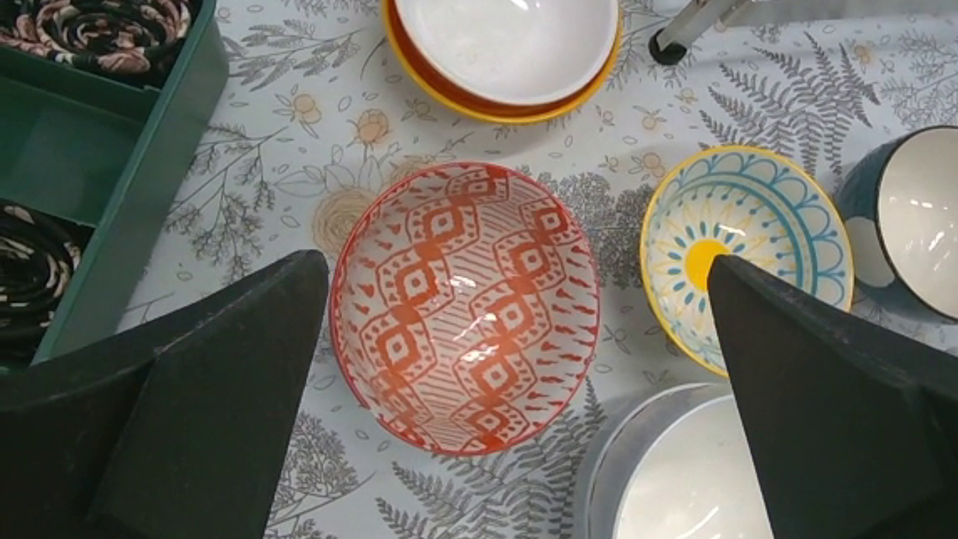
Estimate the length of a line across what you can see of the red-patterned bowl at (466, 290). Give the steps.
Physical size ≈ 11.6 cm
Opposite edges: (464, 163), (464, 454)
Apparent size = 454 − 163 = 291 px
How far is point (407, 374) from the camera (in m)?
0.29
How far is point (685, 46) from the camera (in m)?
0.41
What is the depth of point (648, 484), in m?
0.31
